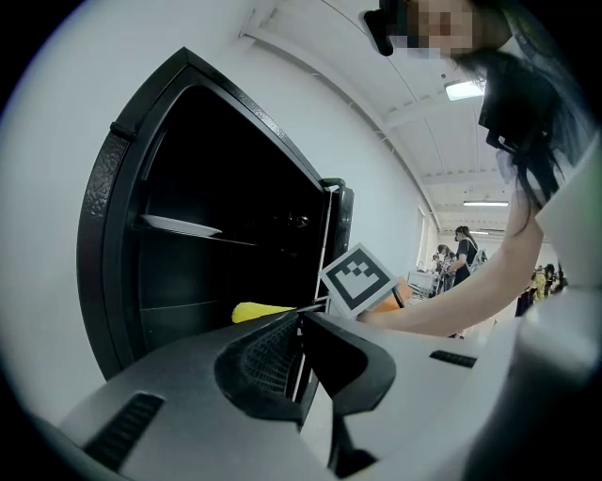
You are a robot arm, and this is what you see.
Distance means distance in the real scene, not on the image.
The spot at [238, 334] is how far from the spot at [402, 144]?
301.3 cm
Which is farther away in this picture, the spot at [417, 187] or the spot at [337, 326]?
the spot at [417, 187]
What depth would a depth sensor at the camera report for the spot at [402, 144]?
183.5 cm
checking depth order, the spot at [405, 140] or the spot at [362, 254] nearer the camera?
the spot at [362, 254]
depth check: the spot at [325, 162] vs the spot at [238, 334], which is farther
the spot at [325, 162]
